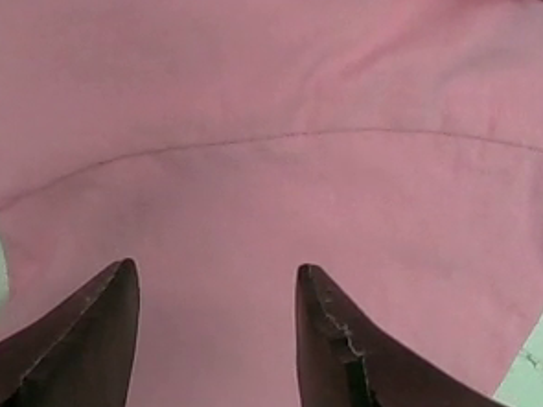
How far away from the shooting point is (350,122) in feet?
0.733

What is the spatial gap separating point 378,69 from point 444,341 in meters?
0.095

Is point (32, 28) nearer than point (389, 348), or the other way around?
point (389, 348)

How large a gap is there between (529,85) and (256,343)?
0.393 feet

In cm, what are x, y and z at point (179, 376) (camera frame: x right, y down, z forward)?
(-3.0, 5.7, 23.6)

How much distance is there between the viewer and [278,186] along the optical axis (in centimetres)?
22.5

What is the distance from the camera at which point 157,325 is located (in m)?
0.230

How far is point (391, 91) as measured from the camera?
0.731 ft

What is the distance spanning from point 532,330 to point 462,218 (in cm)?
5.2

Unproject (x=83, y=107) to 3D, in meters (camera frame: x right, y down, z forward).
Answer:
(-0.055, -0.028, 0.208)

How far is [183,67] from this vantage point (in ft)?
0.691

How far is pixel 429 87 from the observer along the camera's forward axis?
0.736 feet

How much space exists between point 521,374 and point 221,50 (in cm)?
15.5

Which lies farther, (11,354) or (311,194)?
(311,194)

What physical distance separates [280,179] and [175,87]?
0.043m

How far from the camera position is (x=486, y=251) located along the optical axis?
241 millimetres

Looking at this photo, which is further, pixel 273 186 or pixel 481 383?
pixel 481 383

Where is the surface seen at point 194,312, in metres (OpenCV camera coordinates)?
(-0.025, 0.035, 0.231)

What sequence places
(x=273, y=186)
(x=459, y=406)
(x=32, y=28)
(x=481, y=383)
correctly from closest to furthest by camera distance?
(x=459, y=406), (x=32, y=28), (x=273, y=186), (x=481, y=383)

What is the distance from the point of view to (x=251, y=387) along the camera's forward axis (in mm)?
241

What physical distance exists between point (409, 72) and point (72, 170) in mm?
106

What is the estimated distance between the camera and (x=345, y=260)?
0.235 meters

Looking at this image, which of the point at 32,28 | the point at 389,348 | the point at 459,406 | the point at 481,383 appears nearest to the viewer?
the point at 459,406
